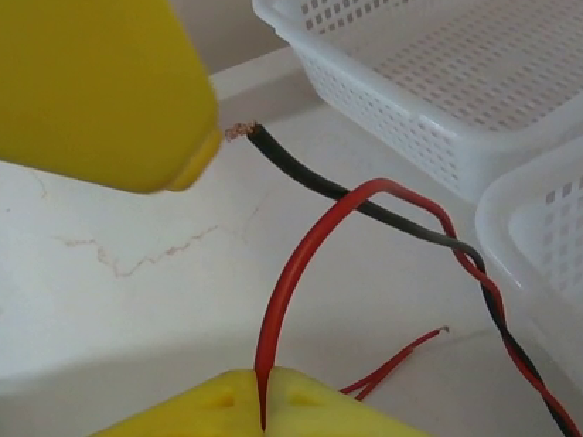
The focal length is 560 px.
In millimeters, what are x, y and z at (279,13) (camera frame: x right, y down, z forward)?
(-9, -153, 411)

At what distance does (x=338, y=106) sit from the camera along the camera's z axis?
0.466 meters

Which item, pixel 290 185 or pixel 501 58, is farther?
pixel 501 58

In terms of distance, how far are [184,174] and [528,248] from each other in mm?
268

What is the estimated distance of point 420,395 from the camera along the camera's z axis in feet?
1.064

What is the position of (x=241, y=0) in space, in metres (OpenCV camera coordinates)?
(-0.052, -0.226, 0.568)

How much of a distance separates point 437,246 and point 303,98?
0.199 m

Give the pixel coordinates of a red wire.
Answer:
[285, 273]

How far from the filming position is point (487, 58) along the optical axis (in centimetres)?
49.6

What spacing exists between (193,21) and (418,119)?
0.332m

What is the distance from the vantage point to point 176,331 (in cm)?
37.3

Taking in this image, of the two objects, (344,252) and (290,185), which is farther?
(290,185)

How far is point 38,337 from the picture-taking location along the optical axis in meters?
0.386

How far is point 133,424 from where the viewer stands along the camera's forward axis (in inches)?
2.85

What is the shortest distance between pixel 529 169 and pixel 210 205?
0.795 feet

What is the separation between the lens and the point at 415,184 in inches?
16.63

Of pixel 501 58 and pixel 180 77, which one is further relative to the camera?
pixel 501 58

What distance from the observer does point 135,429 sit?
0.072 metres
